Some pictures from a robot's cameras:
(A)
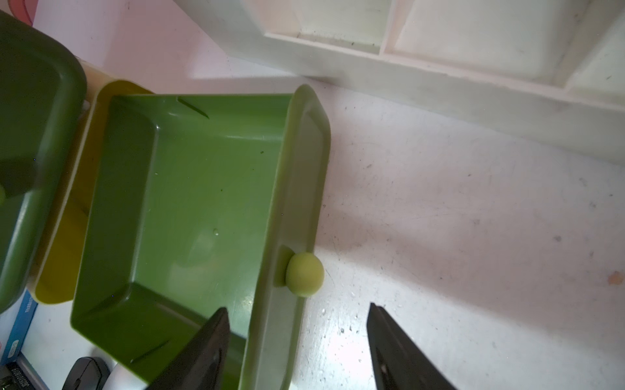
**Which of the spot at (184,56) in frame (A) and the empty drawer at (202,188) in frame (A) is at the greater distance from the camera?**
The spot at (184,56) in frame (A) lies farther out.

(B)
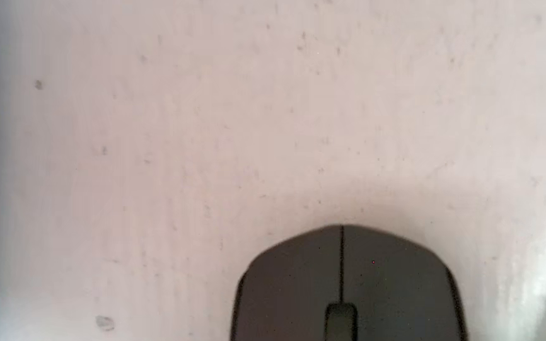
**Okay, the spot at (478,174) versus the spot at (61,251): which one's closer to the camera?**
Looks like the spot at (478,174).

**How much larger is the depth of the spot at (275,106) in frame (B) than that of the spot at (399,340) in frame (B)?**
Just about 24 mm.

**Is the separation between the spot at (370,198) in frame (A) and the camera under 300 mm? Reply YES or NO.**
YES

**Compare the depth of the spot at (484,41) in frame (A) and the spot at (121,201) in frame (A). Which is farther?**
That would be the spot at (121,201) in frame (A).

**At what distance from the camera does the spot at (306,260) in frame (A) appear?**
It's roughly 137 mm from the lens.

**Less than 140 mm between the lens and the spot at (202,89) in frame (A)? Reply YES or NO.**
NO

